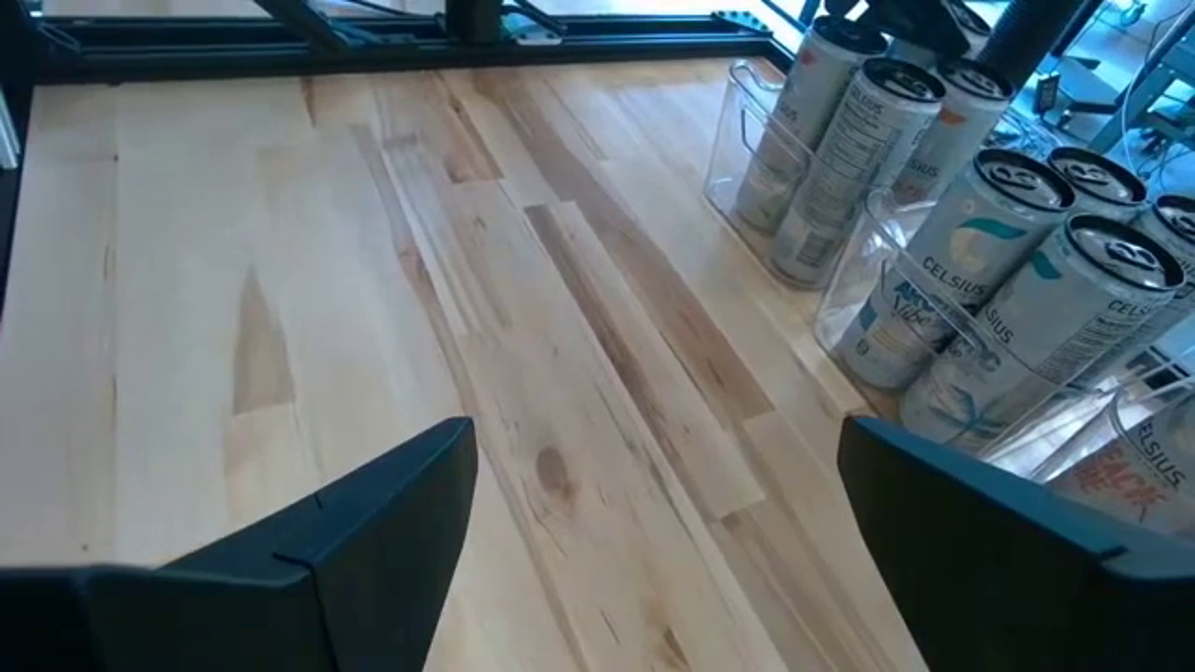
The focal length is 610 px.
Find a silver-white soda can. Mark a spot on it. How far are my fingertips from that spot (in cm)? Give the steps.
Where the fingertips would meet: at (669, 440), depth ≈ 10.9 cm
Silver-white soda can: at (977, 99), depth ≈ 39.2 cm
Forward = object depth - fingertip depth = 39.2 - 10.9 = 28.3 cm
Right of the fingertips ≈ 22.8 cm
Down from the fingertips ≈ -17.2 cm
Distance = sqrt(forward^2 + right^2 + down^2) = sqrt(28.3^2 + 22.8^2 + (-17.2)^2) = 40.2 cm
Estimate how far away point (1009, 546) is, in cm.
6.8
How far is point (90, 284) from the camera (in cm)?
35.5
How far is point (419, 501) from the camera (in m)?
0.081
